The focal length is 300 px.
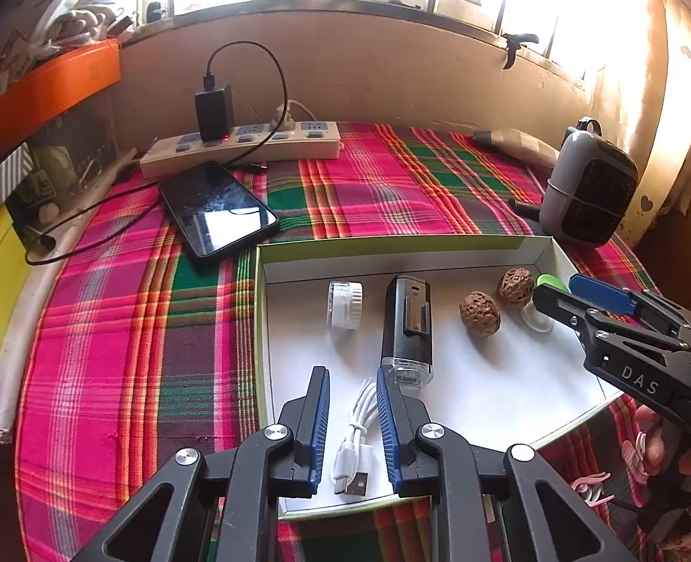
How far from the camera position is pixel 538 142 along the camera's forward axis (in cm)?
37.7

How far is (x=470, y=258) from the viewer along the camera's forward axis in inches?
8.42

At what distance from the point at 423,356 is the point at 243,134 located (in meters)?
0.328

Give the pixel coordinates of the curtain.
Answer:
[677,94]

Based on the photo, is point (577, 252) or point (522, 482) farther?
point (577, 252)

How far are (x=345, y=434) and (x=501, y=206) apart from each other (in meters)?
0.301

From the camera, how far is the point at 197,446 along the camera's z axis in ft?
0.406

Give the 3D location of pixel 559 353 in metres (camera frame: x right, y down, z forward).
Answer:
(0.162, 0.052, 0.176)

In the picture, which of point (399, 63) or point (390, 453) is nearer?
point (390, 453)

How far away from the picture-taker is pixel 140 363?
15.0 cm

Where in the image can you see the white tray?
(495, 395)

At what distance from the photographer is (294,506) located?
10.9cm

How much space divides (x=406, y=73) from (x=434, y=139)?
0.436 feet

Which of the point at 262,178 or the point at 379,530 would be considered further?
the point at 262,178

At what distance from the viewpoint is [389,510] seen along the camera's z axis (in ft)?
0.365

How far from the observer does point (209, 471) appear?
6.2 cm

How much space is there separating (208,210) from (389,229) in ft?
0.523

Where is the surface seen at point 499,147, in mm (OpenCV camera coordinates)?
(255, -228, 411)

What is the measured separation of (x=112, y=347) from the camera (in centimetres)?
15.3
